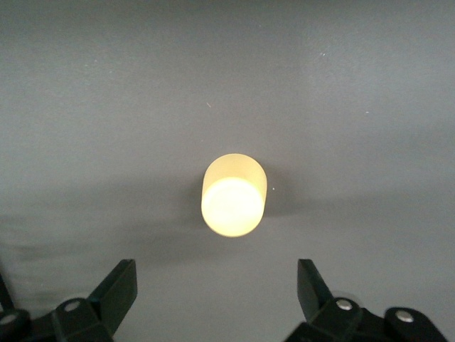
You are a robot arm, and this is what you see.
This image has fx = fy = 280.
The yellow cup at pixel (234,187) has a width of 6.0 cm.
